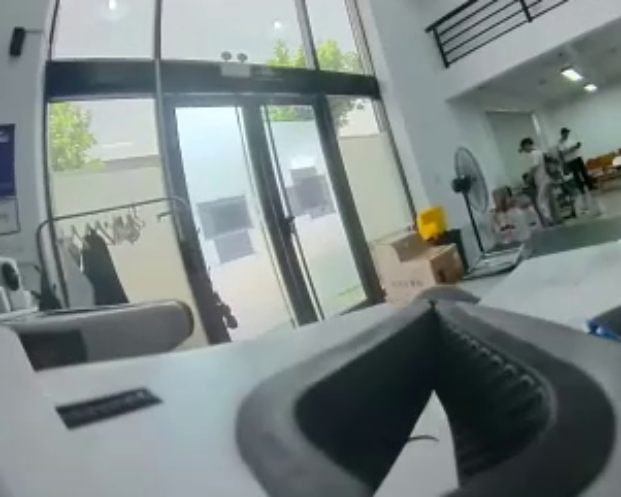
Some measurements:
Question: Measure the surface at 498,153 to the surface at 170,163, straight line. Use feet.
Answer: 15.6 feet.

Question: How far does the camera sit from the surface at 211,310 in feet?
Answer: 8.6 feet.

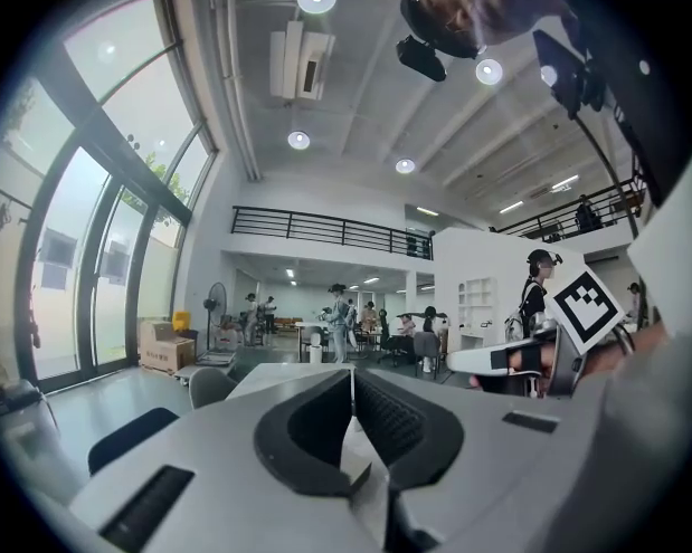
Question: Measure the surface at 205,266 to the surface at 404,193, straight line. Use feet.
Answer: 19.6 feet.

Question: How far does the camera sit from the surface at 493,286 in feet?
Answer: 9.5 feet.

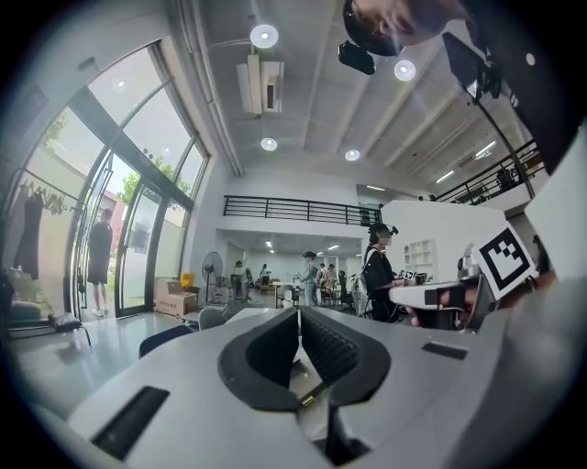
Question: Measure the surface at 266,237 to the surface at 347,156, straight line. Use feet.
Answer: 13.8 feet.

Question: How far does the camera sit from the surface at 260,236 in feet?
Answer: 17.1 feet.

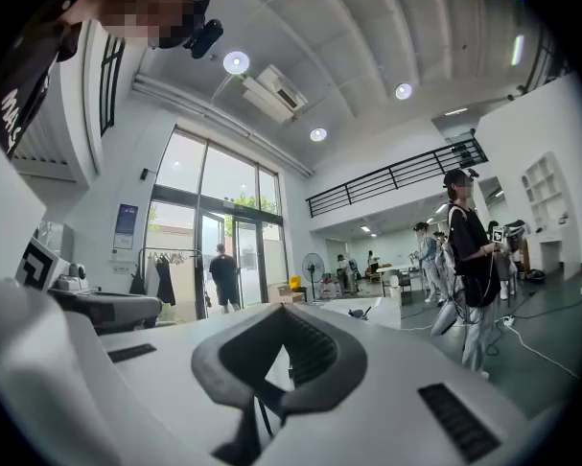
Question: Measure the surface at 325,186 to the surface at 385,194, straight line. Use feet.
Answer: 7.0 feet.

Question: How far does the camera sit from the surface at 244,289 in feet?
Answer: 9.8 feet.

